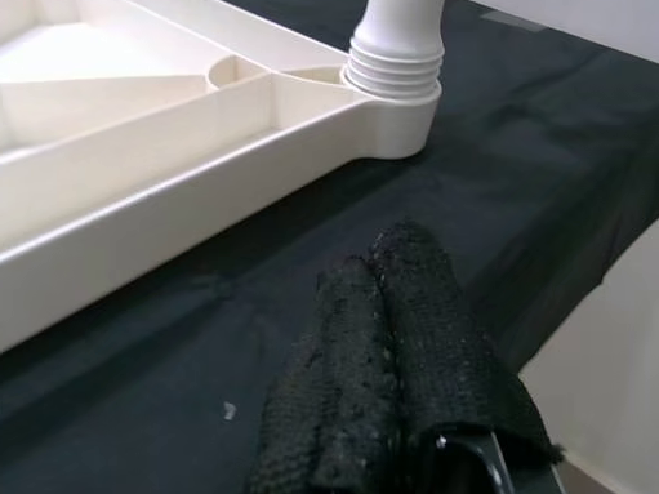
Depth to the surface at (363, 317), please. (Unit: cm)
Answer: 7cm
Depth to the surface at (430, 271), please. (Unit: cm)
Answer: 8cm
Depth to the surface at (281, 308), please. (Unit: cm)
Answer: 22cm
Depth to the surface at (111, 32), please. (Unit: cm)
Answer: 38cm
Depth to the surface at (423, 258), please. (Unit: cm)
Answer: 8cm
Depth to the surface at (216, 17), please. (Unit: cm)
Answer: 36cm
